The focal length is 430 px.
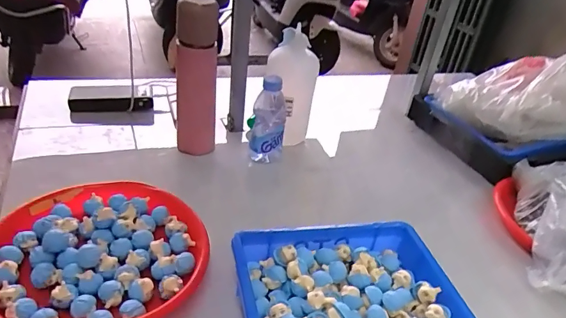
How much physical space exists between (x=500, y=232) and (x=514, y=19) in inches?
70.14

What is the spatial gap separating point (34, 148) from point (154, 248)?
1.280 feet

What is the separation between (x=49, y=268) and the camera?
484 mm

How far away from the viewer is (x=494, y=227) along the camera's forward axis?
69.7 centimetres

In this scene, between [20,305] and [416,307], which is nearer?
[20,305]

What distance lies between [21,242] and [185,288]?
0.207m

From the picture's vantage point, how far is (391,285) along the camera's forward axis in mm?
512

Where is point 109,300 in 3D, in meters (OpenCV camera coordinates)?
(-0.190, 0.155, 0.463)

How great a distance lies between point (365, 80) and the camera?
3.959ft

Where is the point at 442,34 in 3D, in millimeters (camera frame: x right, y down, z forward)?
(331, -260, 909)

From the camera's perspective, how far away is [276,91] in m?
0.705

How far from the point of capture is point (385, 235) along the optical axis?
572 mm

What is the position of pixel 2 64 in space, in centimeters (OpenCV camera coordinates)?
(-145.1, -49.1, 223.4)

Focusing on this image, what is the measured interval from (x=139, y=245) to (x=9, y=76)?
7.001 ft

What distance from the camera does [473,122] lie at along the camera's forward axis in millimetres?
837

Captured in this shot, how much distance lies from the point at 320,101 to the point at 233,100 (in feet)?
1.429

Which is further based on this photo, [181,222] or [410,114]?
[410,114]

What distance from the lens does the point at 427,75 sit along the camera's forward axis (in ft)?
3.085

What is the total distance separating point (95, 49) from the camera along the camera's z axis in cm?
264.6

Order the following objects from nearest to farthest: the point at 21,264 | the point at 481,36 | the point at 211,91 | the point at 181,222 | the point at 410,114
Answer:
the point at 21,264 < the point at 181,222 < the point at 211,91 < the point at 410,114 < the point at 481,36

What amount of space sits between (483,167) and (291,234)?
17.12 inches

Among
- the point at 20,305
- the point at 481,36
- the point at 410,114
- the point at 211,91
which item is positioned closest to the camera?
the point at 20,305
